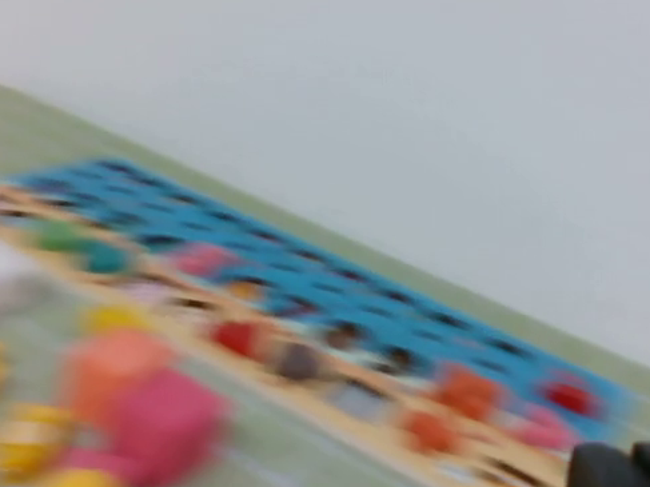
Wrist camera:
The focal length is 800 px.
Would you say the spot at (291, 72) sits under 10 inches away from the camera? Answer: nope
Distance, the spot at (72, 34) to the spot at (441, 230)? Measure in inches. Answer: approximately 13.7 inches
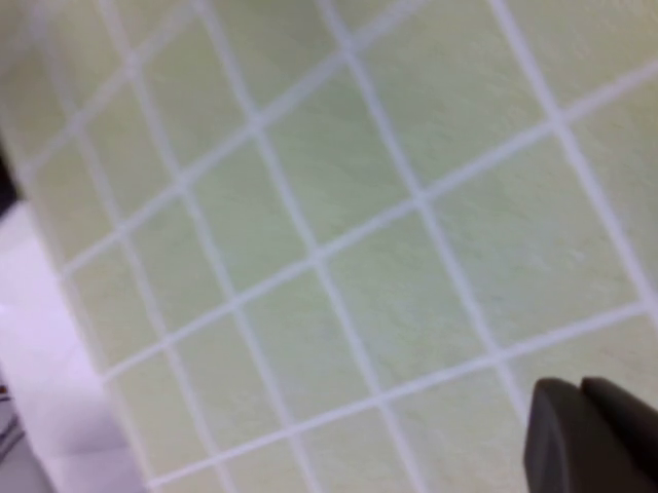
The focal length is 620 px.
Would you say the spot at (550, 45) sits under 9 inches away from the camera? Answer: yep
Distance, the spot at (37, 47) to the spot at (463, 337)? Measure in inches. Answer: approximately 8.2 inches
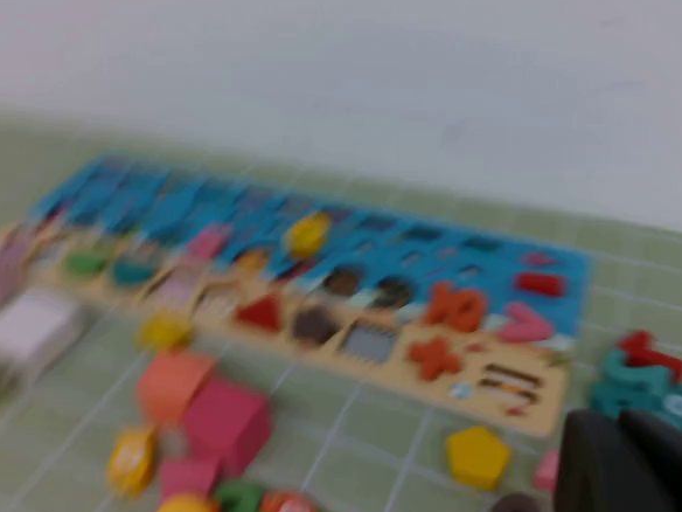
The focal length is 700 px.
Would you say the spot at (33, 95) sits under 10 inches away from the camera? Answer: nope
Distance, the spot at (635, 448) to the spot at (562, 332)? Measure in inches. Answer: approximately 14.9 inches
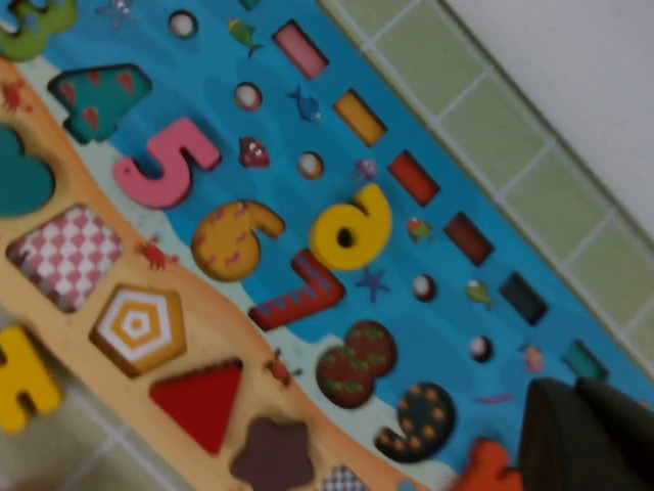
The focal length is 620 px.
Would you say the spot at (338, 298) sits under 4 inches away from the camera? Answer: nope
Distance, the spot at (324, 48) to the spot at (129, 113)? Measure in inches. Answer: approximately 3.5 inches
